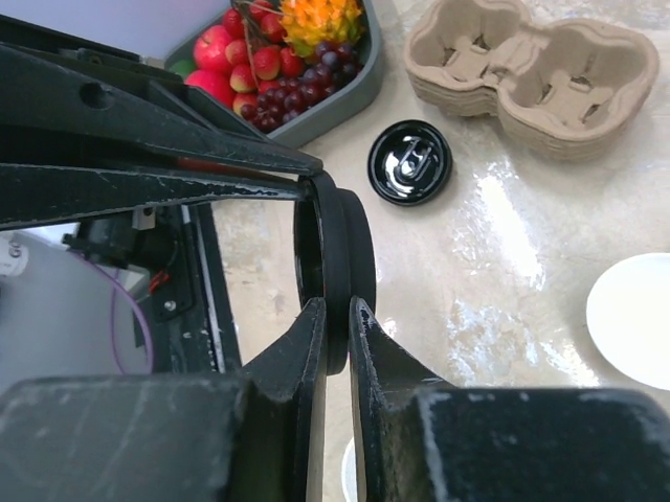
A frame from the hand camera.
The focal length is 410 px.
(1) Distance between the point at (152, 338) and the point at (595, 21) please
Measure in mm. Don't use digits.
Solution: six hundred seventeen millimetres
(2) Is the gap between the camera and the point at (595, 21) smaller than 540 millimetres? True or false?
Solution: true
(3) how far away is the point at (203, 161) from the point at (241, 415)
Measure in mm. Don't use digits.
Solution: one hundred thirty-two millimetres
(4) How far are the point at (640, 194) and the point at (372, 383) from each other, in mm? Don't use digits.
Solution: three hundred ninety-five millimetres
(5) 50 millimetres: is the point at (372, 383) farther than that from the camera? True or false?
Solution: true
